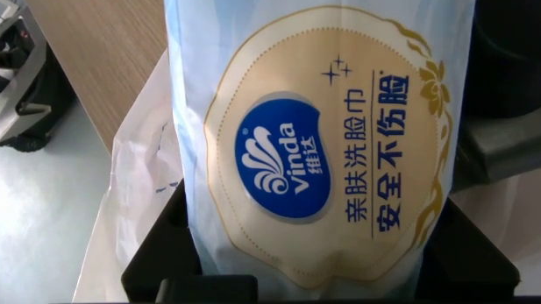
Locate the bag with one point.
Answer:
[136, 171]

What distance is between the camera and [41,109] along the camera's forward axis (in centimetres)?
119.0

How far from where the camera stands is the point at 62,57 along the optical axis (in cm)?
34.9

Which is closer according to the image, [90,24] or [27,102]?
[90,24]

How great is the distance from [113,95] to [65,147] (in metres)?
1.229

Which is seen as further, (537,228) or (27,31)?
(27,31)

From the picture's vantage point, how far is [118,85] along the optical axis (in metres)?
0.300

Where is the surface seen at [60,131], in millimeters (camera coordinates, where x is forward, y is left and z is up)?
(1304, 953, 91)

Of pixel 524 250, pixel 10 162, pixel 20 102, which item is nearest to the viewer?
pixel 524 250

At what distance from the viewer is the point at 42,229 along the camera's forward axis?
1.236m

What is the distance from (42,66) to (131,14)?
1.103m

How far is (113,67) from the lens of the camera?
1.015ft

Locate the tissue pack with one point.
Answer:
[316,145]

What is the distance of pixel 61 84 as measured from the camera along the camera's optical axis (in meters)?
1.208

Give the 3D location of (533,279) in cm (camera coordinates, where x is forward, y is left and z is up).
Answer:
(15.0, -13.9, -6.7)

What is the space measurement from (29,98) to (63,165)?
11.80 inches

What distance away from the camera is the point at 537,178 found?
0.159 m

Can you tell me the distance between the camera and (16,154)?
1.408 meters

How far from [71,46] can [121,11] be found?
3.19 inches
